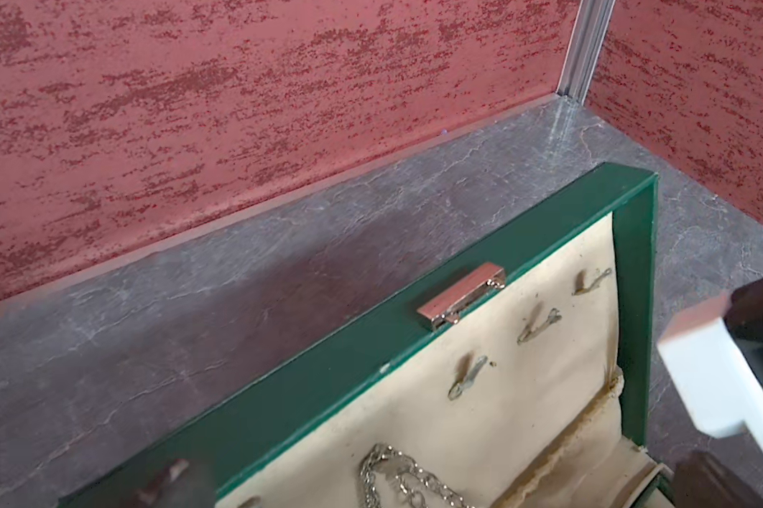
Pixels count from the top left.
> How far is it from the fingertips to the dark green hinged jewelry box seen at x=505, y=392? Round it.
0.13 meters
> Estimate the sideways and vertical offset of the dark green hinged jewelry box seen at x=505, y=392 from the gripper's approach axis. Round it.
right: 0.03 meters and down: 0.08 meters
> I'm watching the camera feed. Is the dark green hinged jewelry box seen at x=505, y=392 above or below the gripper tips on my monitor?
above
